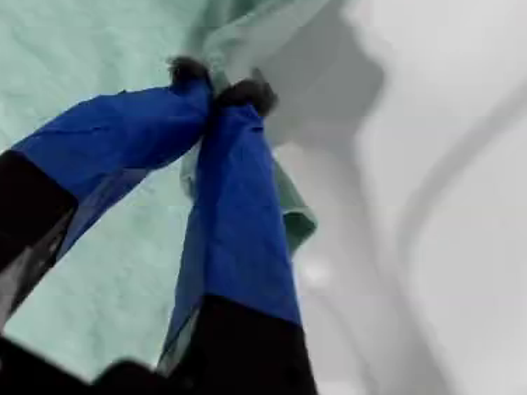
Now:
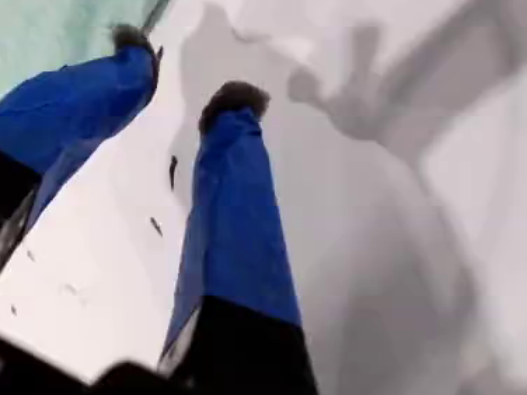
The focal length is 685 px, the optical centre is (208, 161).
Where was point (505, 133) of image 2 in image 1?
[391, 355]
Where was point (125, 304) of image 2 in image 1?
out of view
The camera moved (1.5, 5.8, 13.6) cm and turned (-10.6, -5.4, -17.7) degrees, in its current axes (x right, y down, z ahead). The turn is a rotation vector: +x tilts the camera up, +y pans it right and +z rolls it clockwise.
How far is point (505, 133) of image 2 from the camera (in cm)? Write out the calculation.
Match in image 1: (391, 355)
Lens distortion: small
Corrected for the turn = (391, 355) rotated by (10.6, 5.4, 17.7) degrees = (404, 283)
Disparity in y = 283 - 133 = 150 px
Pixels from centre = 283 - 161 = 122 px
Depth = (focal length * move down - pixels from centre * move ahead) / disparity = (685 * 5.8 - 122 * 13.6) / 150 = (3973 - 1659.2) / 150 = 2313.8 / 150 = 15.4 cm
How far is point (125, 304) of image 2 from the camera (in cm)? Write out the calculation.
Match in image 1: out of view, so can't triangulate
Estimated depth ≈ 24.7 cm
